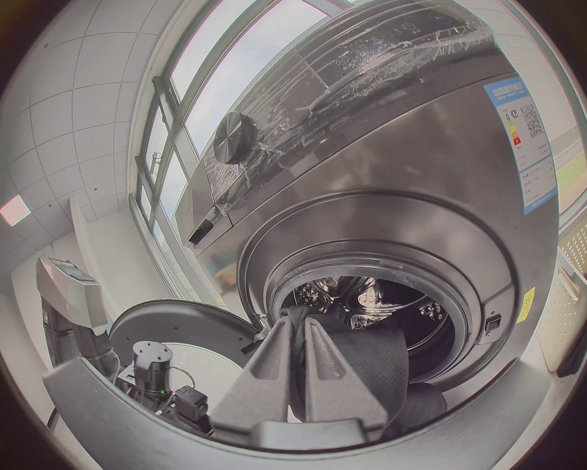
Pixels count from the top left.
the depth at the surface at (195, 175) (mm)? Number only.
234
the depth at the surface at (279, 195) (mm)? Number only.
165
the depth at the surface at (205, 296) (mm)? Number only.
2181
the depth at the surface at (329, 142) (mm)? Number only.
119
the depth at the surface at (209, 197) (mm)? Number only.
217
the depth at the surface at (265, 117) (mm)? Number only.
134
